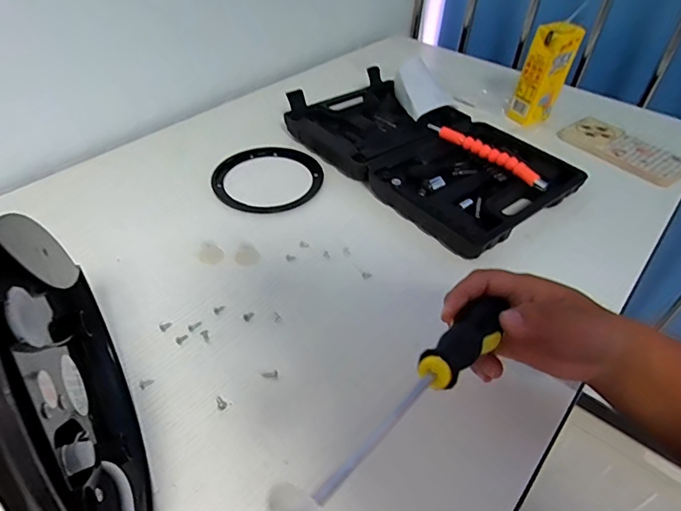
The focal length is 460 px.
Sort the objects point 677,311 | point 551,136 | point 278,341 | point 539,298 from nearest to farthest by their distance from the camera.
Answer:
point 539,298
point 278,341
point 551,136
point 677,311

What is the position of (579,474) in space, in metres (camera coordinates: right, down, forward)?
(0.276, 0.253, 0.530)

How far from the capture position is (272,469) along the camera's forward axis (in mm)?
314

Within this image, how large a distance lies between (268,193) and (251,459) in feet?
1.02

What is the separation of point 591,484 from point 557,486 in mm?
38

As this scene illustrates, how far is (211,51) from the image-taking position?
4.657 ft

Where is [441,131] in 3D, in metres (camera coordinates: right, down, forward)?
(0.131, -0.161, 0.595)

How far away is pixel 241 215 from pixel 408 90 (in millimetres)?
335

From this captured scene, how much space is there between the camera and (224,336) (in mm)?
395

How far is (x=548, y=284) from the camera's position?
30.8 cm

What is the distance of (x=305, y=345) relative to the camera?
0.39m

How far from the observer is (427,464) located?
318mm

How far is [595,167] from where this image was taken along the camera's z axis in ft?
2.14

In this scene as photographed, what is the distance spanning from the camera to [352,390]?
357 millimetres

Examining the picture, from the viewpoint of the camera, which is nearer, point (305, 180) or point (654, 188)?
point (305, 180)

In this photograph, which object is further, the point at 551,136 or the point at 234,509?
the point at 551,136

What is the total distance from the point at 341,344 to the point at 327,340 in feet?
0.04

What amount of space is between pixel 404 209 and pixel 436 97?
25.2cm

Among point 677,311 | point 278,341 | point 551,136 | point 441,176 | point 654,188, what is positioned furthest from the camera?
point 677,311

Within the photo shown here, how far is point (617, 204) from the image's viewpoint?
0.70 m

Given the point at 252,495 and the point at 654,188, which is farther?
the point at 654,188

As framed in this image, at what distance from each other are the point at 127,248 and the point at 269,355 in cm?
20.6

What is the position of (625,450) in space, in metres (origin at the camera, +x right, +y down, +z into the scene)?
(0.311, 0.212, 0.500)
